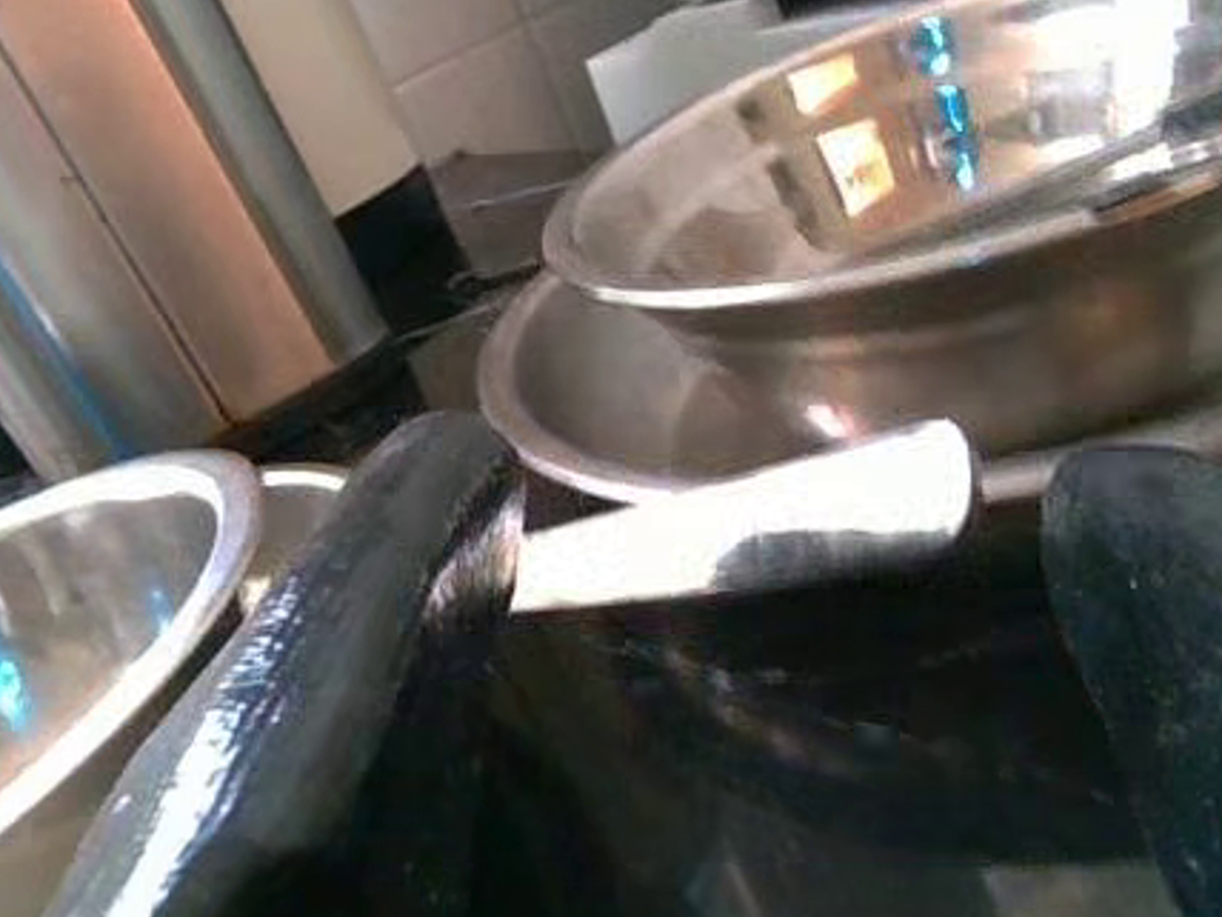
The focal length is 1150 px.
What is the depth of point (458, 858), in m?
0.076
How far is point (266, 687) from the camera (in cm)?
6.2
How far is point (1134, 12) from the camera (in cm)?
21.1
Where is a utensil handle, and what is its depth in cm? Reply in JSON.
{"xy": [857, 509], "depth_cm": 12.0}
